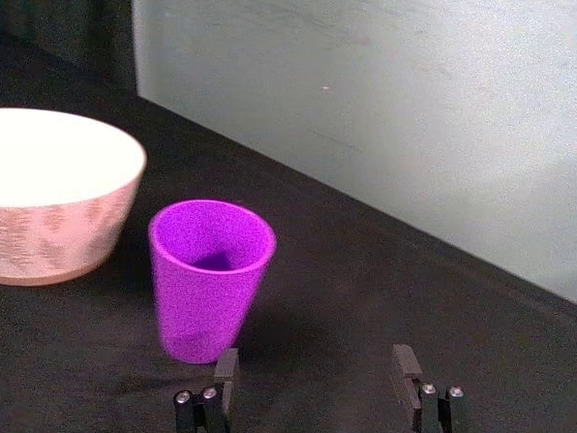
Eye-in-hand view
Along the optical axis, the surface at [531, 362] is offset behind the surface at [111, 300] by 5.2 cm.
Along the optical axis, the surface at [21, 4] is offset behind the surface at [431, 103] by 10.4 cm.
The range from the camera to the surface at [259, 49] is 76.6 cm.
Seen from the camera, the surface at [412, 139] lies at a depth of 69.1 cm.
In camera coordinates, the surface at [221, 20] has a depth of 78.2 cm.
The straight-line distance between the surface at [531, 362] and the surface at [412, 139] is 46.5 cm.
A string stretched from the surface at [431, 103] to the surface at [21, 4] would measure 81.6 cm.
